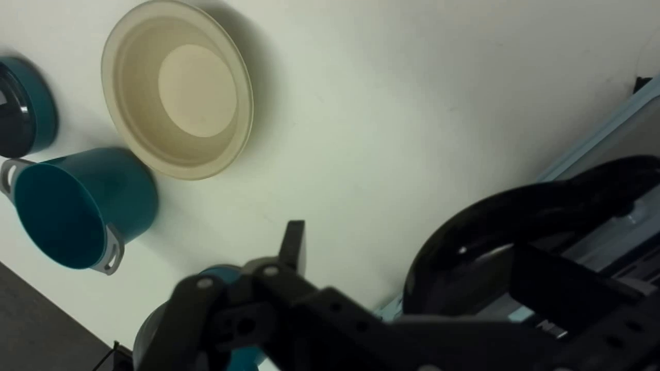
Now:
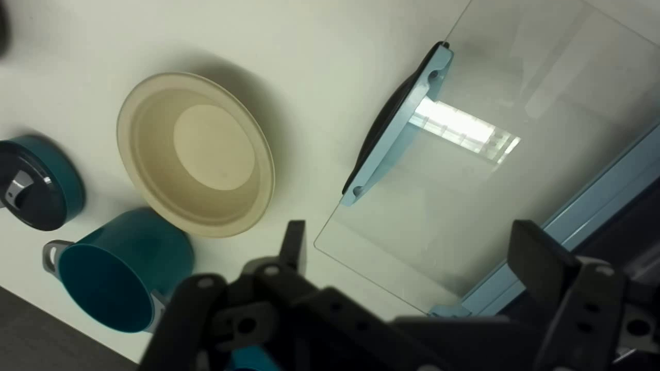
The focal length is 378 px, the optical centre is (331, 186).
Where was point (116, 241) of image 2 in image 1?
[80, 167]
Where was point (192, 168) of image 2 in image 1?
[171, 110]
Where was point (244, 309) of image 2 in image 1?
on the gripper
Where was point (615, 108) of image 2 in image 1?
[580, 92]
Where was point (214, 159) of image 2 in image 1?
[195, 103]
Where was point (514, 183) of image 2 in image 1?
[480, 158]
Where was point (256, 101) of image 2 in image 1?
[246, 47]
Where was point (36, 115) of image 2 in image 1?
[24, 38]
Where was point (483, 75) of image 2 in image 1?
[463, 45]
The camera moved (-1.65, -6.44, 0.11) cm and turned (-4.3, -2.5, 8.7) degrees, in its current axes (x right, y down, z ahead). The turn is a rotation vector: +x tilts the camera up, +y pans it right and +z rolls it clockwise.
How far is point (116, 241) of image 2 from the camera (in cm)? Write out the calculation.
Same point in image 1: (80, 167)
Lens distortion: small
Without the rotation = (80, 167) rotated by (4.3, 2.5, -8.7) degrees = (100, 176)
Parallax in y = 176 - 241 = -65 px
Pixels from centre = 176 - 186 = -10 px
Depth = (focal length * move down - pixels from centre * move ahead) / parallax = (378 * (-6.44) - (-10) * 0.11) / (-65) = (-2434.32 - (-1.1)) / (-65) = -2433.22 / (-65) = 37.4 cm
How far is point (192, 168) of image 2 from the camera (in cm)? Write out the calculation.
Same point in image 1: (171, 110)
Lens distortion: small
Without the rotation = (171, 110) rotated by (4.3, 2.5, -8.7) degrees = (176, 106)
Parallax in y = 106 - 168 = -62 px
Pixels from centre = 106 - 186 = -80 px
Depth = (focal length * move down - pixels from centre * move ahead) / parallax = (378 * (-6.44) - (-80) * 0.11) / (-62) = (-2434.32 - (-8.8)) / (-62) = -2425.52 / (-62) = 39.1 cm
